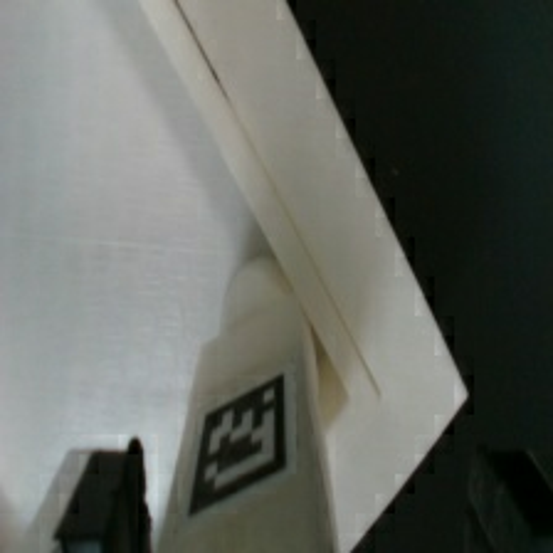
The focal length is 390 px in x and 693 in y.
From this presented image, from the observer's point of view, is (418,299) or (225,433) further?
(418,299)

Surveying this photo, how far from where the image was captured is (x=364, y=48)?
130 millimetres

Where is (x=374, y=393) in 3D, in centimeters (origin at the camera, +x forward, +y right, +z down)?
(12.4, 3.0, 2.2)

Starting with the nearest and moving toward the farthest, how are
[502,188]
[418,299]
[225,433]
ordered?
[225,433] → [418,299] → [502,188]

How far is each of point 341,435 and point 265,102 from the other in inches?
2.52

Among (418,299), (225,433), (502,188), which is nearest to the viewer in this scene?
(225,433)

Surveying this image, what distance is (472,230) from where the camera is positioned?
144 millimetres

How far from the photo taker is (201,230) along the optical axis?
13.7 centimetres

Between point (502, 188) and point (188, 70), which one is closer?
point (188, 70)

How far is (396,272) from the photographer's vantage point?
0.116 meters

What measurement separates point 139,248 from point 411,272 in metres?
0.091

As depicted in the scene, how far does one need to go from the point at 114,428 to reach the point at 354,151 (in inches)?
4.24

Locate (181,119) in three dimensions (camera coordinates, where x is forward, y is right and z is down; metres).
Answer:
(0.130, -0.033, -0.029)

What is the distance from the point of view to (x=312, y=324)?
0.119 meters

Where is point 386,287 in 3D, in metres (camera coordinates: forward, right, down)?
(0.117, 0.032, 0.003)

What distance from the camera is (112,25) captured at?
4.88 inches

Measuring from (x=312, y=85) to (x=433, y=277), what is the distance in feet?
0.232

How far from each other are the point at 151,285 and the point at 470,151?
0.382 ft

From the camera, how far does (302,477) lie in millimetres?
75

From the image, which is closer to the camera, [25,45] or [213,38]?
[213,38]

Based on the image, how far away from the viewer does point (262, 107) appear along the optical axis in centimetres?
10.6

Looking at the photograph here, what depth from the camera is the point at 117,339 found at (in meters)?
0.144

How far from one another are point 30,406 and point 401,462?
0.135 metres
